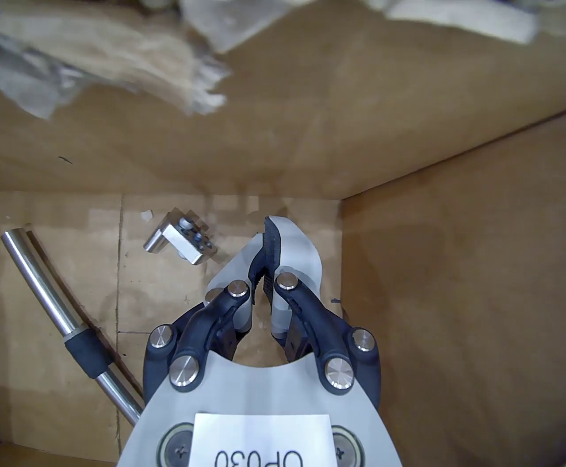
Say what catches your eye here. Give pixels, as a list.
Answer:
- rod (47, 288)

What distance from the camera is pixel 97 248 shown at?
1.337ft
